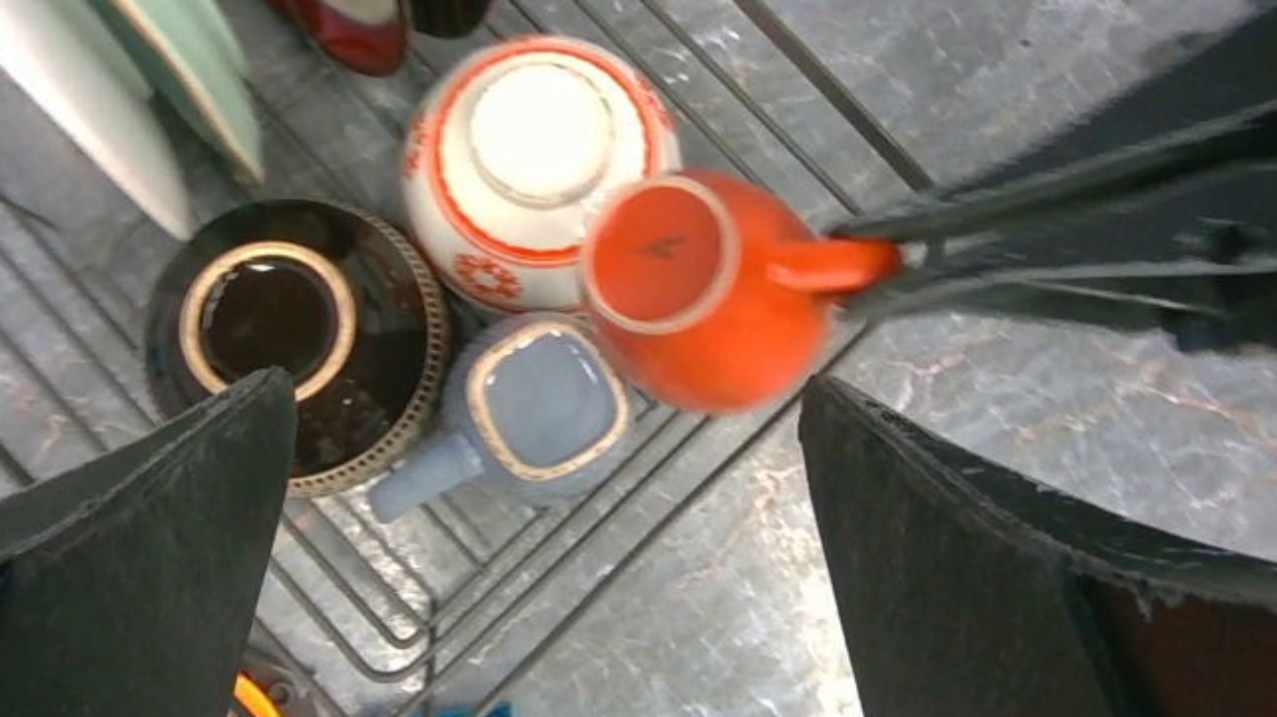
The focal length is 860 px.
In a depth map where nearer surfaces are rendered brighter, which of the patterned white cup located at (538, 134) or the orange cup located at (714, 279) would appear darker? The patterned white cup.
Suppose the gripper picks items starting from the bottom of the frame and working up. Which of the patterned white cup located at (538, 134) or the orange cup located at (714, 279) does it pick first? The orange cup.
Viewed upside down, would the patterned white cup located at (538, 134) look higher in the photo than the orange cup located at (714, 279)? No.
